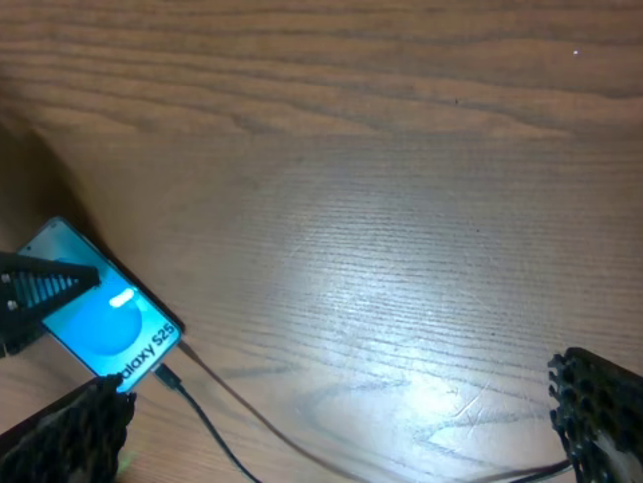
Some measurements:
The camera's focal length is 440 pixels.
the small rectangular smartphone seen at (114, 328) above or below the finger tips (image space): Above.
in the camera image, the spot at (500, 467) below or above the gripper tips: Below.
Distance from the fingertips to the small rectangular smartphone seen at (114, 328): 12.3 inches.
